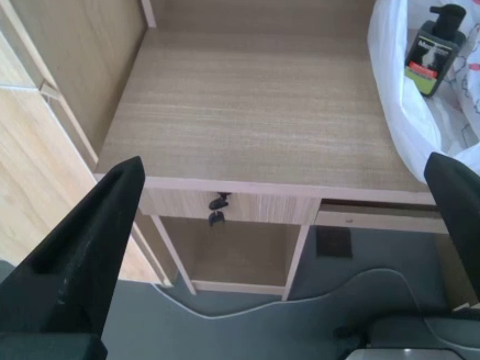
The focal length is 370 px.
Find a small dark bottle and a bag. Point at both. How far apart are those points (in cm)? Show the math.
Small dark bottle: pixel (438, 43), depth: about 50.5 cm
Bag: pixel (460, 123), depth: about 54.0 cm
Gap in the image plane: about 11.8 cm
Depth gap = 54.0 - 50.5 = 3.5 cm
Total distance = sqrt(gap in the image plane^2 + depth gap^2) = sqrt(11.8^2 + 3.5^2) = 12.3 cm
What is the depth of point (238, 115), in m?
0.550
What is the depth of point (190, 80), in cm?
59.1
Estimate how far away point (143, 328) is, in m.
1.059
